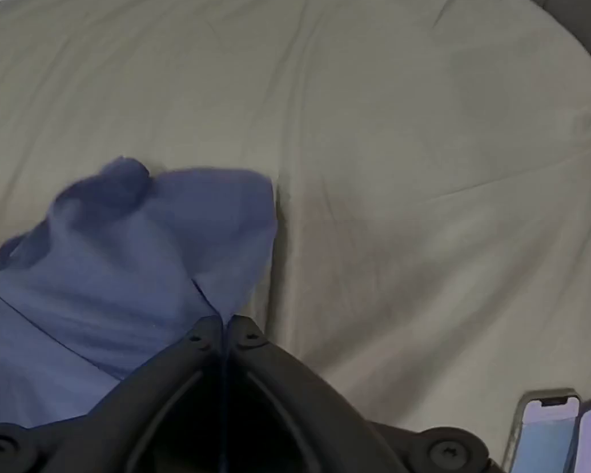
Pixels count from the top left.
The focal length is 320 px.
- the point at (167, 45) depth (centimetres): 32
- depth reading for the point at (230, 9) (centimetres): 36
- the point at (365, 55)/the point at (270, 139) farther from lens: point at (365, 55)
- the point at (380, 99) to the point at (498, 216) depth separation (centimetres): 5
